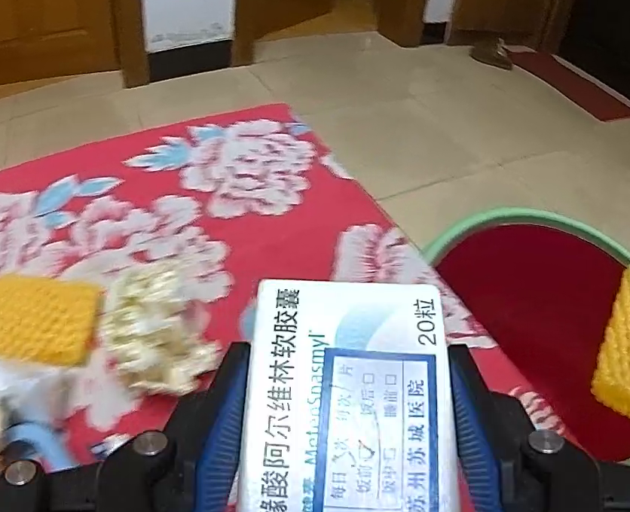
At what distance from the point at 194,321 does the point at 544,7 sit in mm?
2862

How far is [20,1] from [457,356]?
2.100 metres

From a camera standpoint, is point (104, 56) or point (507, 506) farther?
point (104, 56)

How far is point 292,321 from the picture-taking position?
4.74 inches

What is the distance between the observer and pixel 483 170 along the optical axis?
1.376 metres

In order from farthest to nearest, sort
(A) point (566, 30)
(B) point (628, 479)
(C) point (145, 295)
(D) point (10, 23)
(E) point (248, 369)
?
1. (A) point (566, 30)
2. (D) point (10, 23)
3. (C) point (145, 295)
4. (E) point (248, 369)
5. (B) point (628, 479)

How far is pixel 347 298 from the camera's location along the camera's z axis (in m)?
0.124

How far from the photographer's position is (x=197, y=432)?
0.280 ft

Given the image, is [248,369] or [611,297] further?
[611,297]

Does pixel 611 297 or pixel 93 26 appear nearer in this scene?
pixel 611 297

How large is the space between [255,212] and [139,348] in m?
0.156

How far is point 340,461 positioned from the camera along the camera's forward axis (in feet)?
0.314

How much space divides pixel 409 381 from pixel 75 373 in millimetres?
199

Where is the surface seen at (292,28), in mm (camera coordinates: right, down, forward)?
(-137, -1169, 2188)

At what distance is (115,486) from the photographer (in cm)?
6.8

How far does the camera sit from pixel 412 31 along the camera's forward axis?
2.081 m

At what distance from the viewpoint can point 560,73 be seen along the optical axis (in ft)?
7.135

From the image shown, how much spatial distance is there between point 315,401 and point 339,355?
14 millimetres

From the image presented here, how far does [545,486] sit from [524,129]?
5.958ft

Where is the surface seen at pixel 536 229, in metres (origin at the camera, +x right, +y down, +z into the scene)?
(0.194, -0.022, 0.373)

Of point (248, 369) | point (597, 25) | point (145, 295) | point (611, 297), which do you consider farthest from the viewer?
point (597, 25)

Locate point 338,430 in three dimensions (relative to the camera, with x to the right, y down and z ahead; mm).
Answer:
(5, 40, 101)

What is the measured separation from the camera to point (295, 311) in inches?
4.82
